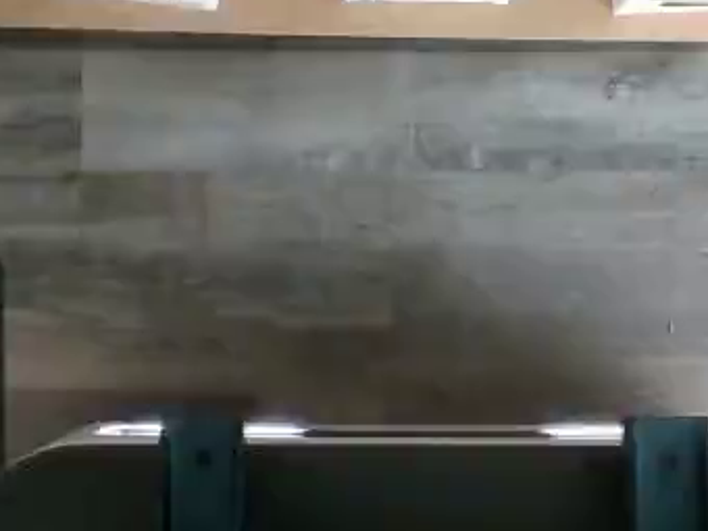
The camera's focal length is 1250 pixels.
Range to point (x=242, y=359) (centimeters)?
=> 98.4 cm.
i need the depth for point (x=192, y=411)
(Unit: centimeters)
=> 98.5 cm.
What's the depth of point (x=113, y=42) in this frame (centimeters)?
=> 98.7 cm.
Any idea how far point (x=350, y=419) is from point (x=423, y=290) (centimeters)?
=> 11.6 cm.
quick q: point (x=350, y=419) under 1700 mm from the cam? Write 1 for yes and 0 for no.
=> 1
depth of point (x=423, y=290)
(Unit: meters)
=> 0.981 m.
